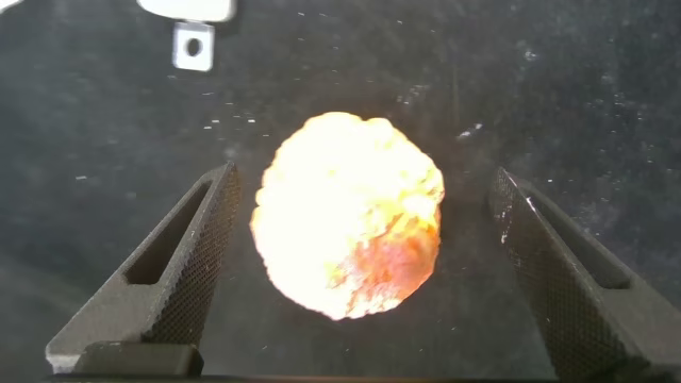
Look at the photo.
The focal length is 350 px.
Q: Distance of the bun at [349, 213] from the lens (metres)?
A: Roughly 0.111 m.
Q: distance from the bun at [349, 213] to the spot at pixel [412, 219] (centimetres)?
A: Close to 2.2 cm.
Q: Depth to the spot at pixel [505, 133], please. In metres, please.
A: About 0.141 m from the camera.
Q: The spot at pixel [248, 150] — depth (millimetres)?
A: About 160 mm from the camera.
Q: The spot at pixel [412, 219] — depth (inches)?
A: Roughly 4.6 in.
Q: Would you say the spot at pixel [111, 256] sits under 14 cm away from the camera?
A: Nope
